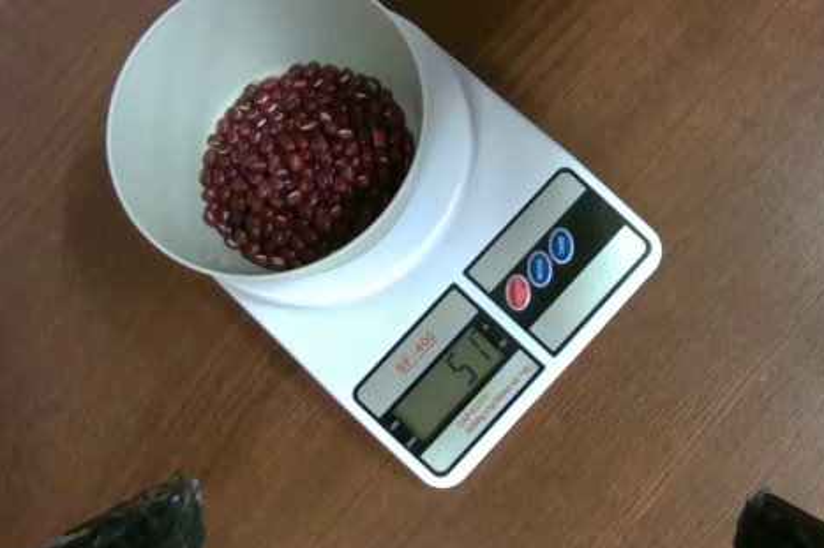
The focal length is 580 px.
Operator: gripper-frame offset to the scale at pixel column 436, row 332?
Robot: Move 0.7 inches left, 1.8 inches down and 6.1 inches forward.
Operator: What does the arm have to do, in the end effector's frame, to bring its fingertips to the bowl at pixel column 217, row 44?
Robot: Using the gripper's own axes, the move from the fingertips to the bowl at pixel column 217, row 44 is 4.2 inches left, 2.8 inches up and 7.3 inches forward.
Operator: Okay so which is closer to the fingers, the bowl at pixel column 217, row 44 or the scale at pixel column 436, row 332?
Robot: Should be the scale.
